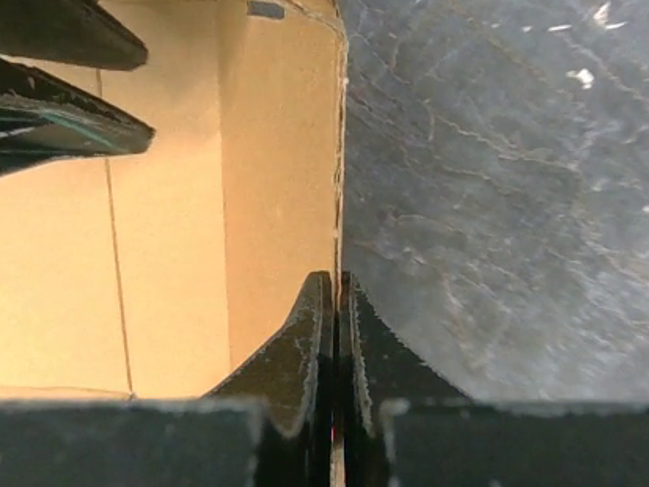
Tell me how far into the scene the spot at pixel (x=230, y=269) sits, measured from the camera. approximately 26.1 cm
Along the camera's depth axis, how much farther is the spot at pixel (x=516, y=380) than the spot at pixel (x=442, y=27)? approximately 4.5 cm
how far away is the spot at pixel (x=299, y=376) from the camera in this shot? approximately 8.8 cm
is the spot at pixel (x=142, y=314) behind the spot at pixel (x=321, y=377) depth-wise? yes
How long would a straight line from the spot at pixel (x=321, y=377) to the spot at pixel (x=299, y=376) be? approximately 0.3 cm
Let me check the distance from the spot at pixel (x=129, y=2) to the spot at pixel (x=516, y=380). approximately 23.2 cm
